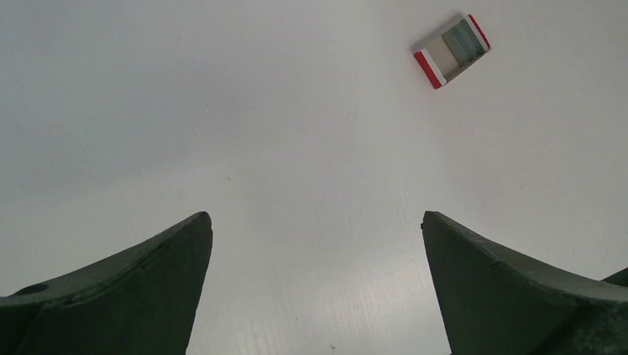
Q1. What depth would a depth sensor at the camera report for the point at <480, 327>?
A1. 97 mm

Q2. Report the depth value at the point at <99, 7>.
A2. 261 mm

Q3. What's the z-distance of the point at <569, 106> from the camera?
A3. 360 mm

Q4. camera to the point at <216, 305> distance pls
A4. 273 mm

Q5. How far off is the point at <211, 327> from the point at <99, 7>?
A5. 247 mm

